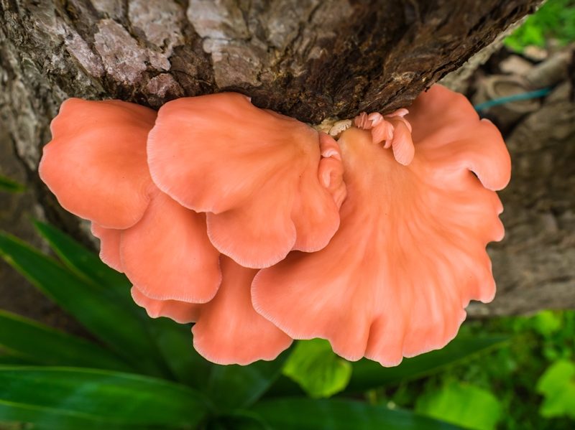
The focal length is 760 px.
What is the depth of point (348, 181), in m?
0.305
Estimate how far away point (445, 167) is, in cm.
31.4
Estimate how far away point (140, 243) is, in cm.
29.7
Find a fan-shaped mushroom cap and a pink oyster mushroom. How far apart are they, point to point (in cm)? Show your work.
Fan-shaped mushroom cap: at (399, 240), depth ≈ 30.3 cm
Pink oyster mushroom: at (292, 208), depth ≈ 29.0 cm
Gap across the image ≈ 4.5 cm
Depth gap = 30.3 - 29.0 = 1.3 cm
Total distance = sqrt(gap across the image^2 + depth gap^2) = sqrt(4.5^2 + 1.3^2) = 4.7 cm
